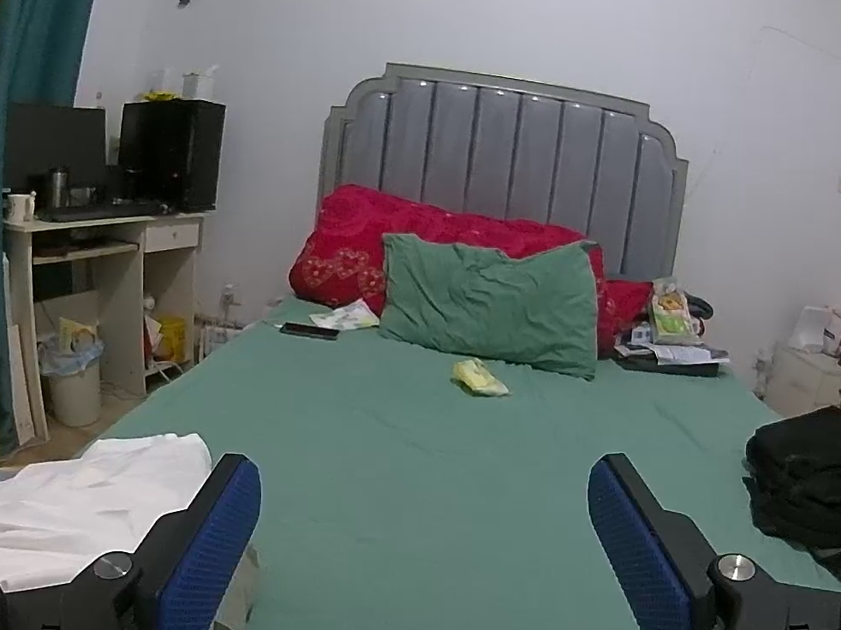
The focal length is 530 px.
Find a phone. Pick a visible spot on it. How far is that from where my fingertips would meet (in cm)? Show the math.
Where the fingertips would meet: pixel (421, 457), depth ≈ 13.1 cm
Phone: pixel (290, 327), depth ≈ 141.7 cm
Ahead = object depth - fingertip depth = 141.7 - 13.1 = 128.6 cm
Right of the fingertips ≈ -35.9 cm
Down from the fingertips ≈ -1.3 cm
Straight-line distance = √(ahead² + right² + down²) = √(128.6² + (-35.9)² + (-1.3)²) = 133.5 cm
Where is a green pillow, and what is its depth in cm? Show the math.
Position in the image: (466, 300)
Opposite edges: (386, 300), (596, 310)
Size in the image = √((596 - 386)² + (310 - 300)²) = 210 px
Real size ≈ 58.7 cm
Depth = focal length · real size / size in the image = 530 · 58.7 / 210 = 148.1 cm
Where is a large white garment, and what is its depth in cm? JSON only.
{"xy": [33, 528], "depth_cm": 28.1}
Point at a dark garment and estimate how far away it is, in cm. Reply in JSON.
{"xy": [823, 490], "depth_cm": 62.7}
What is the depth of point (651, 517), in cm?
9.8
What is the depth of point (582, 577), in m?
0.578
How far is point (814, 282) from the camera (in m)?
1.996
